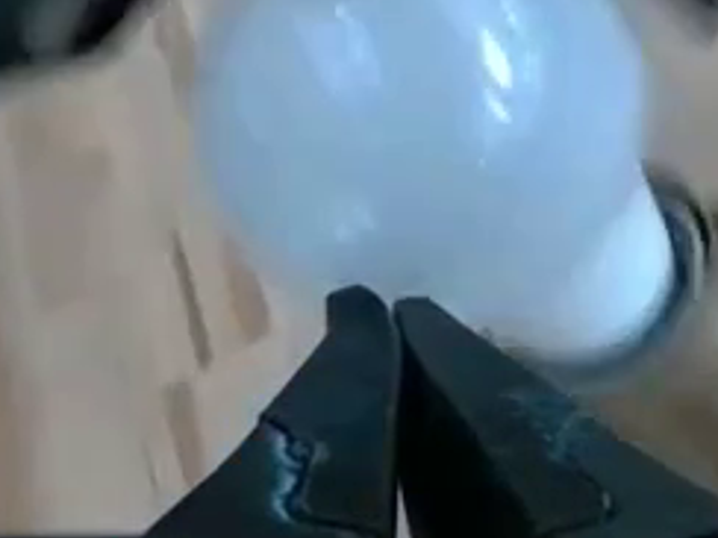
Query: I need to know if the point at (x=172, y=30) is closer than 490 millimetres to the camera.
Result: Yes
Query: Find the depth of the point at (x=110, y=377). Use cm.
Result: 30.7 centimetres
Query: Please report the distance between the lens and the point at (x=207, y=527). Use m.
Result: 0.059 metres
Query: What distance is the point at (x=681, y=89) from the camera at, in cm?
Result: 24.7 centimetres
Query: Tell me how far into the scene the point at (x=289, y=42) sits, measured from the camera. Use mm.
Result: 119 millimetres
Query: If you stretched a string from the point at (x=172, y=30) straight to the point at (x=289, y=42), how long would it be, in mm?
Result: 224 millimetres
